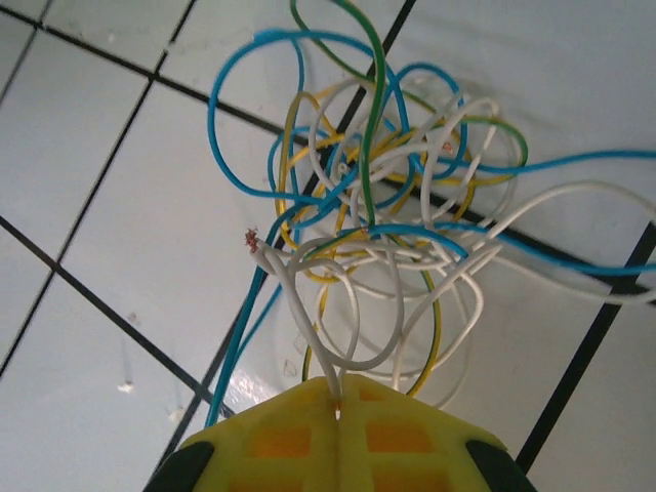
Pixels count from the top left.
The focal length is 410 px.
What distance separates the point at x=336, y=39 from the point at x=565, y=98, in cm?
Around 8.3 cm

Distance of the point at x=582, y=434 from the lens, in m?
Around 0.108 m

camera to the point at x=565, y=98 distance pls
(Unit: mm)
Around 123 mm

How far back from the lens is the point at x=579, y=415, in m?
Around 0.109 m

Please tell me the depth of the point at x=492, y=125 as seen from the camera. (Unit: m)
Around 0.128 m

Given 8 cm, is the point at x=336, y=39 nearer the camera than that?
No

